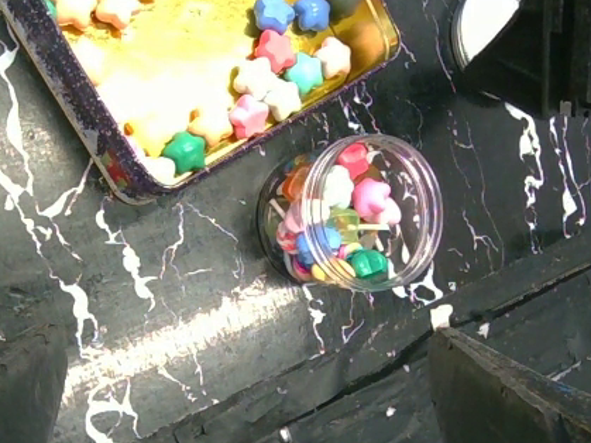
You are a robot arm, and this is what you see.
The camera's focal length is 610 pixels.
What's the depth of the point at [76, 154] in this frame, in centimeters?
The point at [76, 154] sits about 30.7 centimeters away.

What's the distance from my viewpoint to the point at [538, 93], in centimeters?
Depth: 37.5 centimeters.

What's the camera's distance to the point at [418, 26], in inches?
16.8 inches from the camera.

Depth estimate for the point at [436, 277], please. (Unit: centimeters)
Depth: 41.7 centimeters.

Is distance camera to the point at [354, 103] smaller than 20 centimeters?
No

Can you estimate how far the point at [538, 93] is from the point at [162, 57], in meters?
~0.219 meters

